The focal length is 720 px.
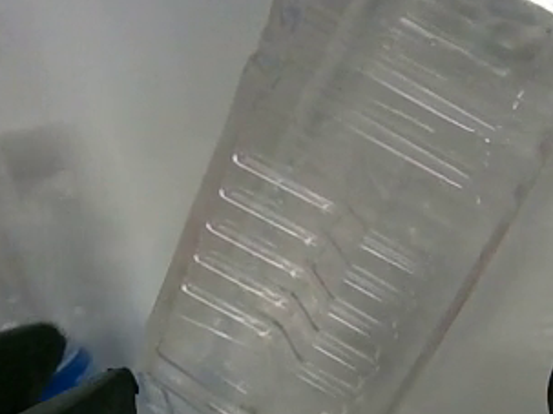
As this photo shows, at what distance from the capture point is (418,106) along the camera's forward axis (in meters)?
0.180

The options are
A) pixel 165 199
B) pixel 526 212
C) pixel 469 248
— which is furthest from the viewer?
pixel 165 199

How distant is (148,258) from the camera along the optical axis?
30.2 cm

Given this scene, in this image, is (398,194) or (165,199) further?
(165,199)

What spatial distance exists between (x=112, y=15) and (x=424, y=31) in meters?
0.145

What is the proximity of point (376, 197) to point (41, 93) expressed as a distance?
0.171 m

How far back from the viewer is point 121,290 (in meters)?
0.310

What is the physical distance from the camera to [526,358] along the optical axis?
0.252 metres

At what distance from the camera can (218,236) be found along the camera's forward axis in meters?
0.204

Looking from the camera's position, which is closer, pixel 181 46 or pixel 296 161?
pixel 296 161

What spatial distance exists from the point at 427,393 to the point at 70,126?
0.175 meters

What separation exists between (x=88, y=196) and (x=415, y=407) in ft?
0.514

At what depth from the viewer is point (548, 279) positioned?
0.244 m

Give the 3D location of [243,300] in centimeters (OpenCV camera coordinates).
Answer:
(-0.9, 2.6, 20.3)

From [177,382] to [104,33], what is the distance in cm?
13.9

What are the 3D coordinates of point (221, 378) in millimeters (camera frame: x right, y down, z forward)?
(-16, 50, 211)

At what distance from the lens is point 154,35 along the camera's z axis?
0.917 ft

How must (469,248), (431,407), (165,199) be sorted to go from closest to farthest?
1. (469,248)
2. (431,407)
3. (165,199)

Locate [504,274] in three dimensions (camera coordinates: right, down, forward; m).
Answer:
(0.081, 0.024, 0.249)

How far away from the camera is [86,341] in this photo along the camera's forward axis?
1.059ft

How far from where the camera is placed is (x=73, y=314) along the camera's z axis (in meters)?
0.322

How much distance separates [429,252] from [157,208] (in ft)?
0.466
